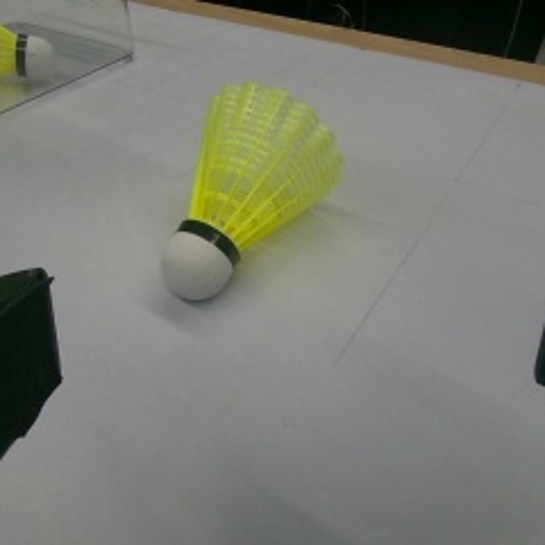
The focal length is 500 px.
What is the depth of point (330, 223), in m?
0.224
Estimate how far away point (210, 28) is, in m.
0.423
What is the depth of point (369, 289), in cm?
19.3
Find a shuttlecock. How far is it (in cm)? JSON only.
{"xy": [271, 162], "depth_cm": 18.5}
